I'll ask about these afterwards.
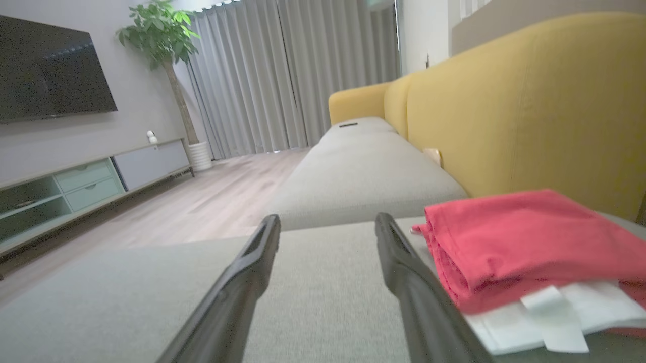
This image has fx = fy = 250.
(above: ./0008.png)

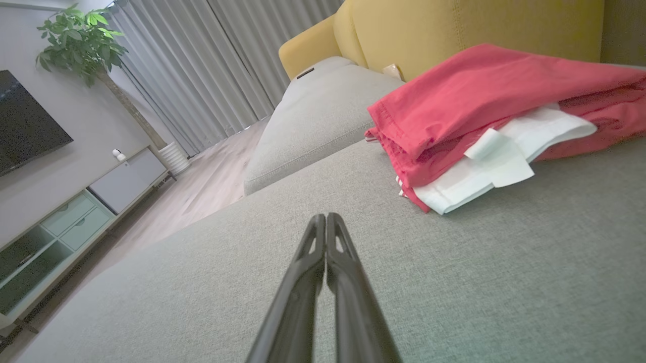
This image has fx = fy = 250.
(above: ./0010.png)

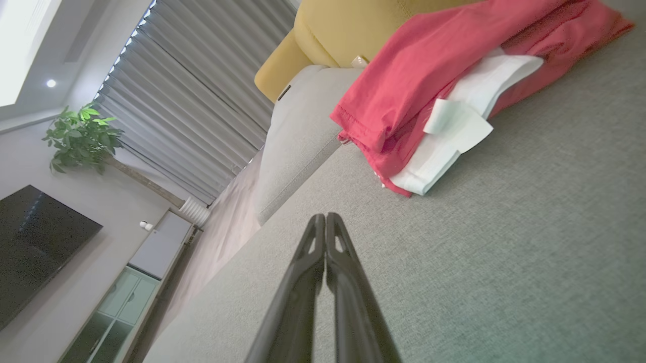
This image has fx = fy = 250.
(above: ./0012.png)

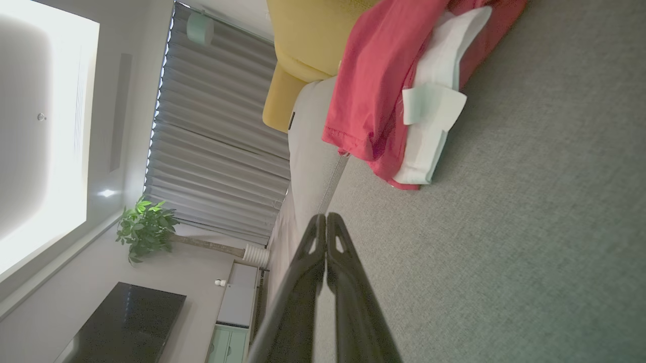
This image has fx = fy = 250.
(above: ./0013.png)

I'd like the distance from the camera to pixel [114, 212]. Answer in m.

3.64 m.

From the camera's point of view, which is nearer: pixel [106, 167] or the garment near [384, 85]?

The garment near [384, 85].

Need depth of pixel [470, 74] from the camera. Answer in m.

0.18 m.

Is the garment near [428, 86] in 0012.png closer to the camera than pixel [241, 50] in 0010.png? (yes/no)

Yes.

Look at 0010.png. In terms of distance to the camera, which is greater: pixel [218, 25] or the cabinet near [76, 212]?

Pixel [218, 25].

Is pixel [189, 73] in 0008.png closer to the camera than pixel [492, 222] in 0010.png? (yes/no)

No.

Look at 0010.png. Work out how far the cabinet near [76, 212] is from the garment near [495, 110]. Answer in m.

2.60 m.

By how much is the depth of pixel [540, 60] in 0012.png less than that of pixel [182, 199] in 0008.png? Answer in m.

2.07 m.

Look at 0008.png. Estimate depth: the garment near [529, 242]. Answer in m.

0.21 m.

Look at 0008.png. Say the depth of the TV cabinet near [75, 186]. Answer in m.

1.74 m.

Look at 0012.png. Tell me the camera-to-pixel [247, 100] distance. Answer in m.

3.48 m.

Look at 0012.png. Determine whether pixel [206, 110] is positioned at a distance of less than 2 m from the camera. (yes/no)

No.

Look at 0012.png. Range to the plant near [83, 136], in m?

2.59 m.

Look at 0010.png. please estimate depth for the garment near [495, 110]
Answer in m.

0.19 m.

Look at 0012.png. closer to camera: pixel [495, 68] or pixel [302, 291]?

Pixel [302, 291].

